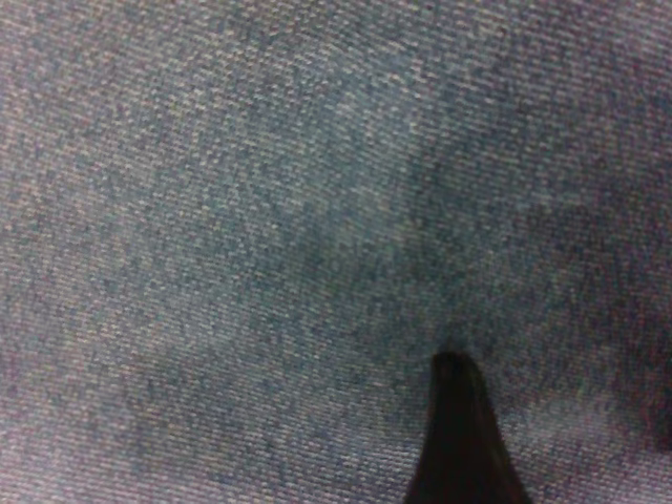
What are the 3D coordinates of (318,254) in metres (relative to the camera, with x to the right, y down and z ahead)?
(-0.005, -0.001, 0.119)

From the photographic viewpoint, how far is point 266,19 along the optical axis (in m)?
0.109

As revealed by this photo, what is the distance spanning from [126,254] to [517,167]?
7.3 centimetres

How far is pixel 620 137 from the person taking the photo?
0.373 feet

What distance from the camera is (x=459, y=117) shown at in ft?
0.369

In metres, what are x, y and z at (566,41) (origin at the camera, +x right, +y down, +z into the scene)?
(0.038, -0.037, 0.109)

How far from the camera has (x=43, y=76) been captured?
11.0 centimetres

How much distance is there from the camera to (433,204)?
0.378 ft

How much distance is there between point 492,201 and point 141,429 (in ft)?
0.271

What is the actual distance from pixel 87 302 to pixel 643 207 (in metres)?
0.104

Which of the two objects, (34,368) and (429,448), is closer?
(429,448)

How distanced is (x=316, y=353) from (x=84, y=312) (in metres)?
0.045

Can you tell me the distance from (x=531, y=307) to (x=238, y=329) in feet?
0.182

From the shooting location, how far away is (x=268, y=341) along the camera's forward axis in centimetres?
12.5

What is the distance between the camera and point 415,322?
123mm

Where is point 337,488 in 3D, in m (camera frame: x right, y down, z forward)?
(-0.001, 0.048, 0.134)

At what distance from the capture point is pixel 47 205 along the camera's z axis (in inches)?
4.60

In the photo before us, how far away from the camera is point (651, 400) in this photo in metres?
0.124

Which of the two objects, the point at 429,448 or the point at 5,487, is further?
the point at 5,487

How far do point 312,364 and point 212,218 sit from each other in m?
0.034
